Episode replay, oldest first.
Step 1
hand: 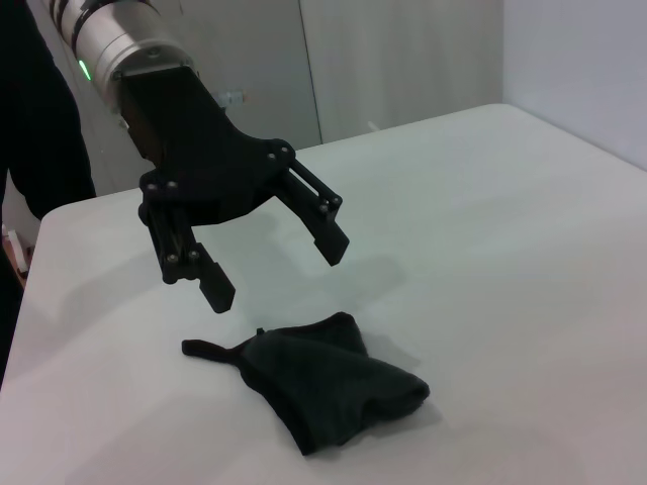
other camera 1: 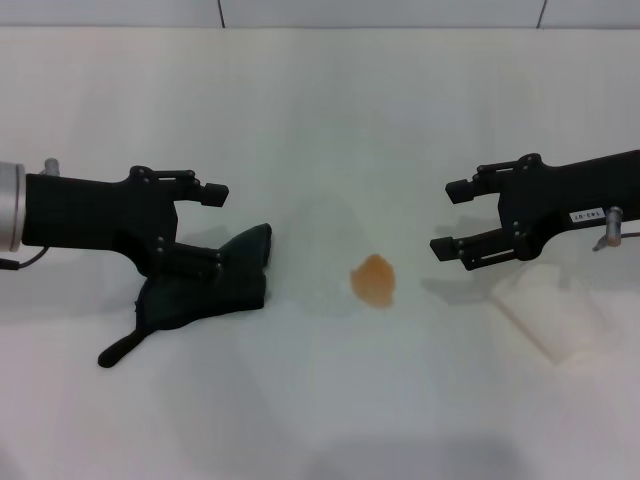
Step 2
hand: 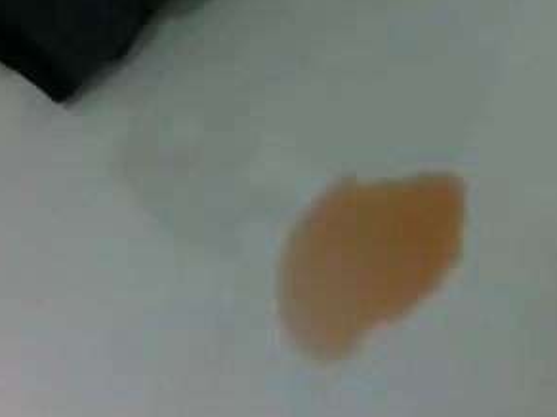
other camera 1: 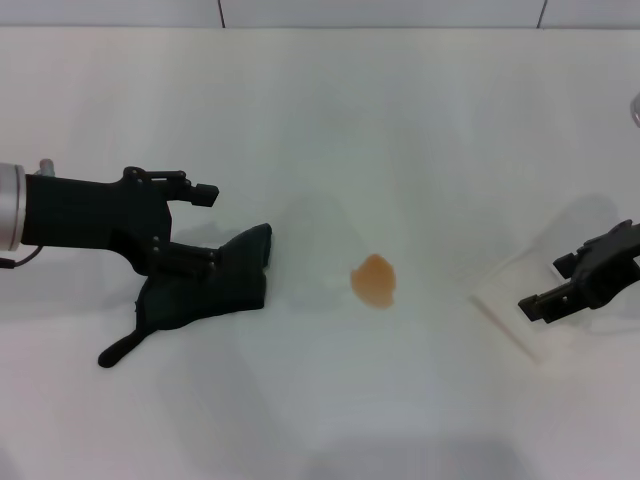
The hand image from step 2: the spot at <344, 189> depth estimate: 305 mm.
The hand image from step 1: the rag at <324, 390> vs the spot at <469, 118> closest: The rag at <324, 390>.
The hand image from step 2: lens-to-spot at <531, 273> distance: 278 mm.
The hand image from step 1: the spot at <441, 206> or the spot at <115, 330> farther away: The spot at <441, 206>.
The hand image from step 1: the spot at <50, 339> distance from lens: 478 mm.
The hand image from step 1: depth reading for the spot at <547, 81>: 705 mm.
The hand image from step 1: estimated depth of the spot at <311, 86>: 1973 mm.
